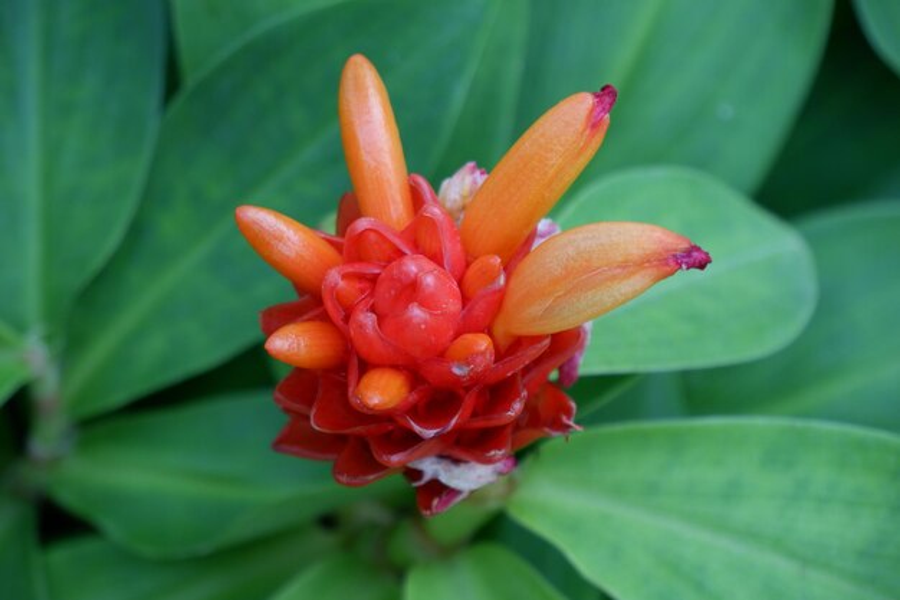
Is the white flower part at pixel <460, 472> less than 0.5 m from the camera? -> yes
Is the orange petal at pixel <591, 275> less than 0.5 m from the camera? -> yes
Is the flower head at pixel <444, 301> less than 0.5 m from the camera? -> yes
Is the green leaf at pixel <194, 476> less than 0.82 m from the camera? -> yes
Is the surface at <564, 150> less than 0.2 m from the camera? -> no
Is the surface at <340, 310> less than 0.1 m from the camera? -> no
